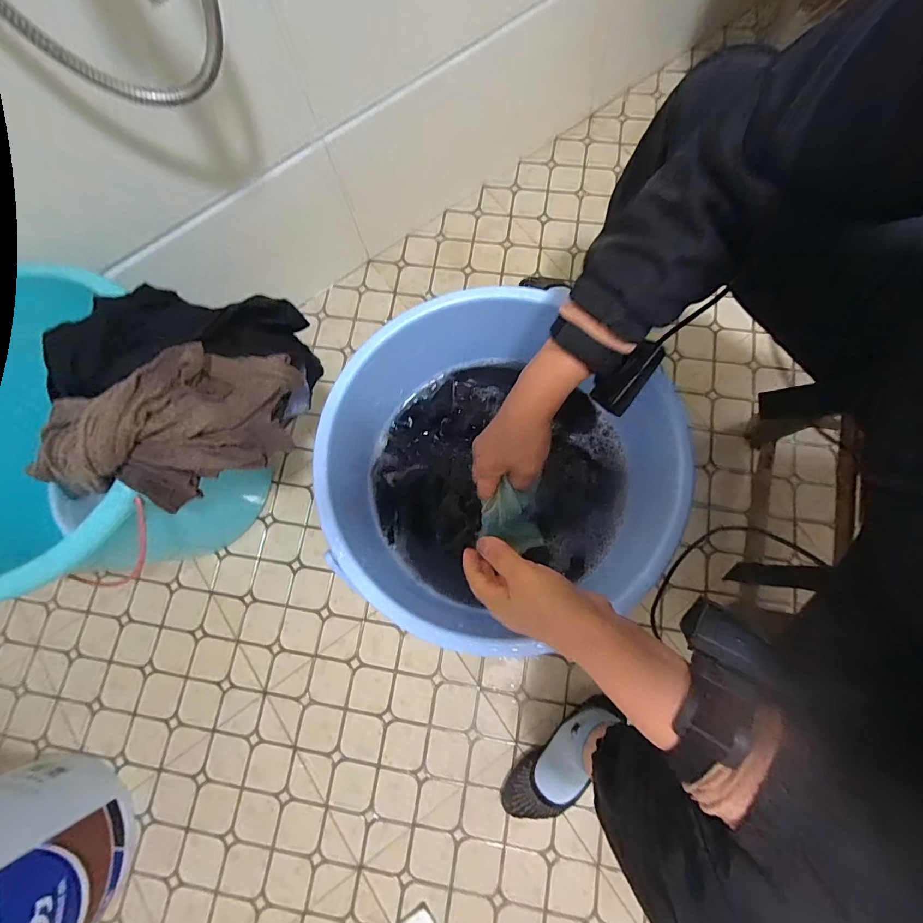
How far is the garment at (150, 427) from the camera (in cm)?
44.3
